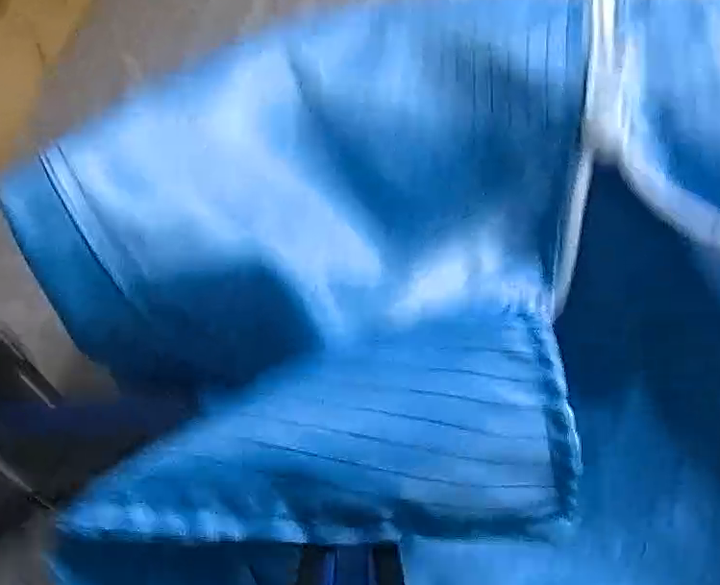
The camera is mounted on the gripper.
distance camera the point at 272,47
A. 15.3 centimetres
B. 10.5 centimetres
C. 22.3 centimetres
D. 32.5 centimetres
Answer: A
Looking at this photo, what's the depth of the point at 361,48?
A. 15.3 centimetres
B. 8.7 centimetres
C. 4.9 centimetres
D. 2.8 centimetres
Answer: A
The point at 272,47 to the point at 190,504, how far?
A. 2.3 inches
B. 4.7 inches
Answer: B
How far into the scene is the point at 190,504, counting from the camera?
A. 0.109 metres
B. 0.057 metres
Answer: A
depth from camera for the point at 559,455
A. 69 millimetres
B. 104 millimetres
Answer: B
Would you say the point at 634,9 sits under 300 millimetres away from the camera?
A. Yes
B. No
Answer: A
